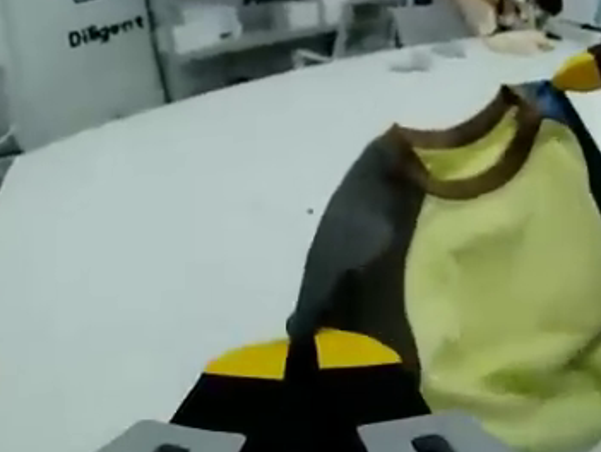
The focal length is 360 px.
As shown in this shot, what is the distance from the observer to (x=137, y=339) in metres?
0.301

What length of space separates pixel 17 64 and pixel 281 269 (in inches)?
94.36

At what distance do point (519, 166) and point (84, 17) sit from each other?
250.3cm

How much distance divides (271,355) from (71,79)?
2513mm

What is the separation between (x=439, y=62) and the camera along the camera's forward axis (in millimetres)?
961

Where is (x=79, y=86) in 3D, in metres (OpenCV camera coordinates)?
(-1.460, -0.859, 1.943)

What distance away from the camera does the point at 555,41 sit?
4.143 feet

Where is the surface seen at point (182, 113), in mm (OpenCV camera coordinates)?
(-272, -251, 775)

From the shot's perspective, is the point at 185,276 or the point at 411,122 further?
the point at 411,122

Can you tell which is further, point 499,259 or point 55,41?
point 55,41

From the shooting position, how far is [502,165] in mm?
224

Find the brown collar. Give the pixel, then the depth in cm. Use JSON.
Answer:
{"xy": [475, 156], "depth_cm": 23.1}

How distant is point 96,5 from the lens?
1749mm

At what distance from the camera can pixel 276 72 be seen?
2542 mm

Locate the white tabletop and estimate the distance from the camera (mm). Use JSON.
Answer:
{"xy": [130, 218], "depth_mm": 458}

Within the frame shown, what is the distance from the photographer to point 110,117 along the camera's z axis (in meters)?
2.155

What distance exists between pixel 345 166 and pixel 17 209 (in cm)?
56.1

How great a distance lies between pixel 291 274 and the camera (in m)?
0.359

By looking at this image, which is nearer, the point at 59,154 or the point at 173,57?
the point at 59,154
